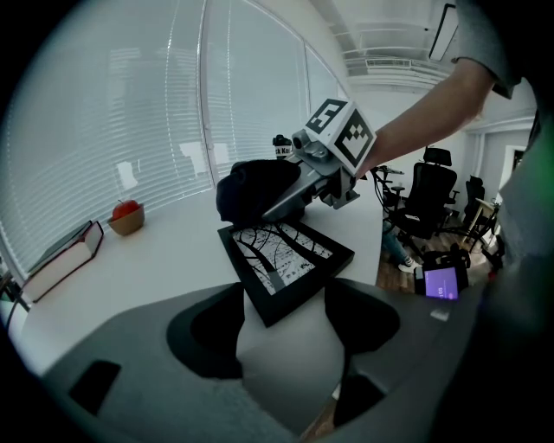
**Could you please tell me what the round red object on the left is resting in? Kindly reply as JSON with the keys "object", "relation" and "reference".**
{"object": "round red object", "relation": "in", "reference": "bowl"}

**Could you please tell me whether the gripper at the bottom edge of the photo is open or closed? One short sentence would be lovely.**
The gripper at the bottom edge is open.

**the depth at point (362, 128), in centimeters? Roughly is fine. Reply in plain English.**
From the lens, point (362, 128) is about 12 centimeters away.

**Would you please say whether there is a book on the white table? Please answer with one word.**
Yes

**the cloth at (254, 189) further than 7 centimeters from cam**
yep

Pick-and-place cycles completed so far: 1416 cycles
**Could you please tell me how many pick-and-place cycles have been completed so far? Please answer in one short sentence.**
So far, 1416 cycles have been completed.

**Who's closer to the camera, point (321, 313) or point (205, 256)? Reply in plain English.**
Measured from the camera, the closer of point (321, 313) and point (205, 256) is point (321, 313).

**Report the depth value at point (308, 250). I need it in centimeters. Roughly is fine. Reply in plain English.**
The z-distance from the camera to point (308, 250) is 15 centimeters.

